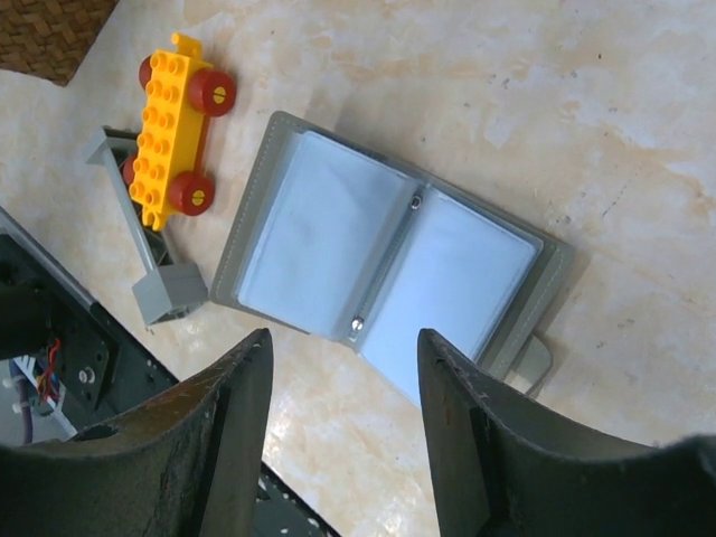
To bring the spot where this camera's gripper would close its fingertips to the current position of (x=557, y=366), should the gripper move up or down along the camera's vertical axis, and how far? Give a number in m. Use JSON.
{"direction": "down", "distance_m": 0.023}

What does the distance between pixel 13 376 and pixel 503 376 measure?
1.577ft

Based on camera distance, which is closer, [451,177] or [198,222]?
[451,177]

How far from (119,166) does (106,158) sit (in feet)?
0.036

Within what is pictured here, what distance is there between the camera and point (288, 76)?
10.97 inches

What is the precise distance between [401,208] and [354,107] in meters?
0.065

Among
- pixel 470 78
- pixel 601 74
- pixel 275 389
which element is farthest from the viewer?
pixel 275 389

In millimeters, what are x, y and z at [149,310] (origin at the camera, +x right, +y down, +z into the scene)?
(-136, 27, 313)

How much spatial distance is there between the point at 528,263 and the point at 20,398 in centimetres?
49.5

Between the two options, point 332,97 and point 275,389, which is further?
point 275,389

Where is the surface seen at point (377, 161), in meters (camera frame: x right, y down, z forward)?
(0.009, -0.050, 0.229)

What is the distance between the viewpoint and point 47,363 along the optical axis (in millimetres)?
426

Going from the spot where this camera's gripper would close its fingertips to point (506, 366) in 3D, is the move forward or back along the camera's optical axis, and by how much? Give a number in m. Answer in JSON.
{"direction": "forward", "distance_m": 0.074}

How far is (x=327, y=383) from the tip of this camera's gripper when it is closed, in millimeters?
144

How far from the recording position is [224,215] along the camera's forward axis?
12.40 inches

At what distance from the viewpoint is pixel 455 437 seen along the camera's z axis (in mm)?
95

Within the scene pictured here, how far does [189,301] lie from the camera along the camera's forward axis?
31.4 centimetres

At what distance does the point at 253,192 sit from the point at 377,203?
61 mm

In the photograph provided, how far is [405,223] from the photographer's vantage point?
0.782ft

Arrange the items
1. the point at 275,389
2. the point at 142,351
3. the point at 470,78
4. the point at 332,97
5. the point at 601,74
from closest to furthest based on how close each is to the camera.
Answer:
1. the point at 601,74
2. the point at 470,78
3. the point at 332,97
4. the point at 275,389
5. the point at 142,351

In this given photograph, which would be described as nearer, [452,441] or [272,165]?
[452,441]

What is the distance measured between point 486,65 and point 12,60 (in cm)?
33.5

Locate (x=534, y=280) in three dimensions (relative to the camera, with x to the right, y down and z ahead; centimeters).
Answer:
(7.6, 0.5, 21.0)

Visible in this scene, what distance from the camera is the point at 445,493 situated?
104 millimetres

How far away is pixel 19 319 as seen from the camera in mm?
390

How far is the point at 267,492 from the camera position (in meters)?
0.316

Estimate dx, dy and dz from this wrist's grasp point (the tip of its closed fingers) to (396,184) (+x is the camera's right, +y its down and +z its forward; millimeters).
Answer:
(22, -61, 81)
